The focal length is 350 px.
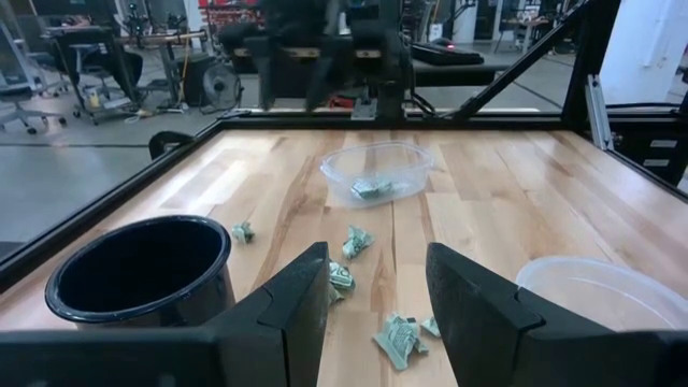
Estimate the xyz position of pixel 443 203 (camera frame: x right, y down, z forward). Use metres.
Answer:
(0.131, 0.009, 0.476)

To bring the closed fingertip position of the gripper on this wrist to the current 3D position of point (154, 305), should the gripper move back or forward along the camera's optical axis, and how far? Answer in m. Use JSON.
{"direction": "forward", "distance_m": 0.078}

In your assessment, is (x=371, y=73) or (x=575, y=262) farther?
(x=371, y=73)

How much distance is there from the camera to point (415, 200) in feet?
1.594

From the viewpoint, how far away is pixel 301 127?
0.789 meters

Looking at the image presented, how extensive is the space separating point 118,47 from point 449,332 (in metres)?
4.441

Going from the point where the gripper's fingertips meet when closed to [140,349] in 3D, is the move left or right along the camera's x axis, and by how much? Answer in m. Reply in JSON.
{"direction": "left", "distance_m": 0.031}

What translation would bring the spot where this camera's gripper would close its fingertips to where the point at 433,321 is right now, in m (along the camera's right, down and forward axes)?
(0.068, 0.093, 0.203)

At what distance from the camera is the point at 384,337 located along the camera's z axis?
30.1 cm

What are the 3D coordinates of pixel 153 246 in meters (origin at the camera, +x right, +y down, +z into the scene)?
(-0.152, 0.039, 0.271)

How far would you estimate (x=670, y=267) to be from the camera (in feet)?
1.169

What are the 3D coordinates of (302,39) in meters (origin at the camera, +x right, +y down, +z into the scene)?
(-0.046, -0.164, 0.361)

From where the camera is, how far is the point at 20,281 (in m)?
0.363

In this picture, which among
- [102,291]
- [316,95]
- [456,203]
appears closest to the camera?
[102,291]

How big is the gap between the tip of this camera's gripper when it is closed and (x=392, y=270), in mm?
276

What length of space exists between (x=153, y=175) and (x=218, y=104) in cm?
338.8

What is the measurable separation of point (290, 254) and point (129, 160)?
2.804 metres

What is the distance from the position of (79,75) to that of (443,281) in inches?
176.70

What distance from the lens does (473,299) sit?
7.4 cm

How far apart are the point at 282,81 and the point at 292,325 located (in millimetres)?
359

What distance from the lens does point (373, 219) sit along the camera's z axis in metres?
0.448

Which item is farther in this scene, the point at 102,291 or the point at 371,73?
the point at 371,73

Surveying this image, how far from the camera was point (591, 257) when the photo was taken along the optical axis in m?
0.372

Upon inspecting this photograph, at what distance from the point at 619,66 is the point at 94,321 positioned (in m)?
3.812

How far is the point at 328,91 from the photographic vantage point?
369 millimetres

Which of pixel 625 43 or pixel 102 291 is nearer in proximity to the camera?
pixel 102 291

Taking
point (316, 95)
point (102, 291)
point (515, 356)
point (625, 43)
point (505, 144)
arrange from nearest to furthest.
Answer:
point (515, 356) → point (102, 291) → point (316, 95) → point (505, 144) → point (625, 43)
